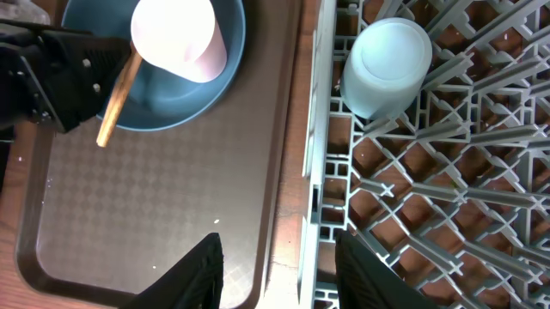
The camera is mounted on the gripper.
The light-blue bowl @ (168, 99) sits 0.28 meters from the gripper's fingertips.
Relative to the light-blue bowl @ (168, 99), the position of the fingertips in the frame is lower.
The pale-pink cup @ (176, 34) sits 0.22 meters from the gripper's fingertips.
